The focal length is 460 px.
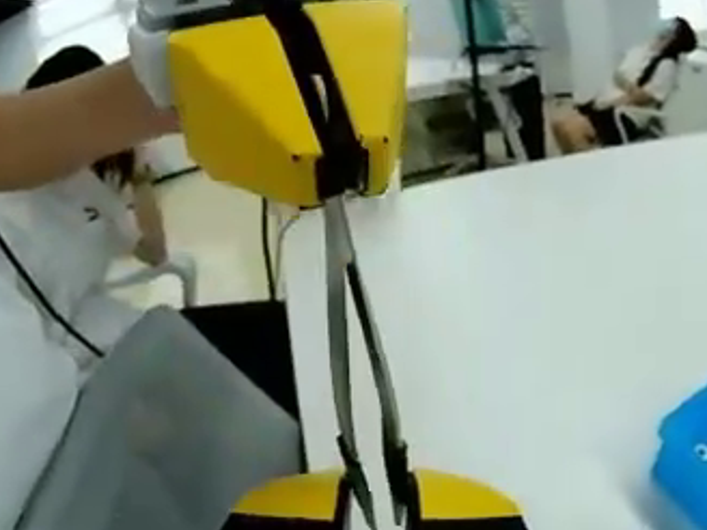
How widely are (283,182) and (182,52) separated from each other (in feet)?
0.157

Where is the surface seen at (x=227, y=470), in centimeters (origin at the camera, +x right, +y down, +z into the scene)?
(-9.1, 14.7, 29.5)

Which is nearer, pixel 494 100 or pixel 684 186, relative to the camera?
pixel 684 186

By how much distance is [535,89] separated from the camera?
94.05 inches

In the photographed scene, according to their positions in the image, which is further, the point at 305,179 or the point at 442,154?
the point at 442,154

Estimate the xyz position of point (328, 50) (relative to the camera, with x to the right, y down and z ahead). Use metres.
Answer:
(-0.006, -0.049, 0.096)

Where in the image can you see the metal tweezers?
(339, 322)

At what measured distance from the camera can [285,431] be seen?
1.187 ft

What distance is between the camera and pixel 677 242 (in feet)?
1.612

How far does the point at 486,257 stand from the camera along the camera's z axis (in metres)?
0.557

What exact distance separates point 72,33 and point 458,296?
200.78 inches

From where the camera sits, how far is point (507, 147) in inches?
95.14

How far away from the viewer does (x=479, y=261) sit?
0.553 metres

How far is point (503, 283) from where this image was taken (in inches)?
19.71

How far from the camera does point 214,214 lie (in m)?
3.320

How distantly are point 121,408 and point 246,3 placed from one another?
0.244 meters

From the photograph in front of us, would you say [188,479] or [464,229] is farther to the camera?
[464,229]

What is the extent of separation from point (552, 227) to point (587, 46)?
13.012 feet
